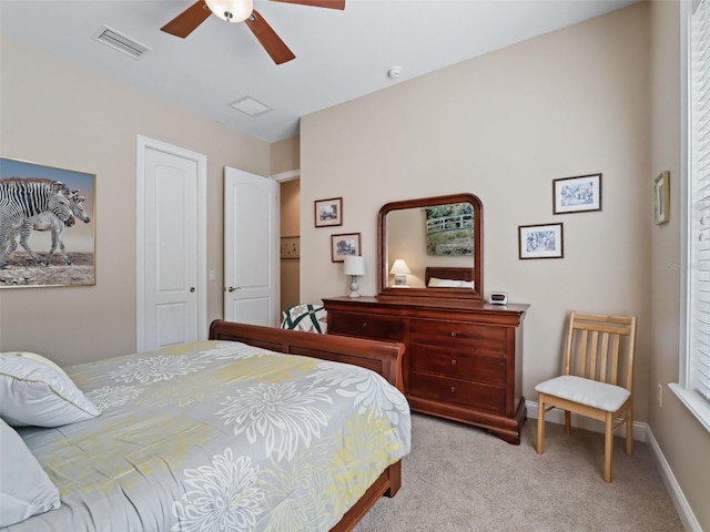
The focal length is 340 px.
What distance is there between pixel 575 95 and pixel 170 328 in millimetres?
4088

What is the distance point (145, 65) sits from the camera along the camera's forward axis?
2.94 metres

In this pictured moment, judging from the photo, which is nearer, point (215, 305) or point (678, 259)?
point (678, 259)

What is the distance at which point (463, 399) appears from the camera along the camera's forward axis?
7.91ft

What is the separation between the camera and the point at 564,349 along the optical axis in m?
2.52

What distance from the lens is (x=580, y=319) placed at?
239 cm

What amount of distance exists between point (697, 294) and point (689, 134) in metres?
0.73

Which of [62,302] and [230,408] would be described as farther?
[62,302]

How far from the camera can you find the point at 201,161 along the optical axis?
12.5ft

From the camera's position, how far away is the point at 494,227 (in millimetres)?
2764

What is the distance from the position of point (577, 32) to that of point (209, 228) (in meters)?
3.75

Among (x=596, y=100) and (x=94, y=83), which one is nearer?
(x=596, y=100)

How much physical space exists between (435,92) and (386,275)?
1.69 meters

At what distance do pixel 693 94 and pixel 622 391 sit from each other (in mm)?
1542

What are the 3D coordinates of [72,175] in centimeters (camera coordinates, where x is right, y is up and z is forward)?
(-234, 75, 285)

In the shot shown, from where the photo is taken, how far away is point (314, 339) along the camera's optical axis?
1.94 m

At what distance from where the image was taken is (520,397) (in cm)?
252

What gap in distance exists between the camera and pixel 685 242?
1595mm

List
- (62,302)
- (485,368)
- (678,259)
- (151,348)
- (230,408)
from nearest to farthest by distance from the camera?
(230,408), (678,259), (485,368), (62,302), (151,348)

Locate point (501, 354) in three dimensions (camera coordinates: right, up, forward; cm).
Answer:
(97, -58, 226)

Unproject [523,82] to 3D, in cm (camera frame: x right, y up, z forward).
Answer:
(131, 143, 267)

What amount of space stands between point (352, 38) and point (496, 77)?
1.19m

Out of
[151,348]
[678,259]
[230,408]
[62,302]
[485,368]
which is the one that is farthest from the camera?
[151,348]
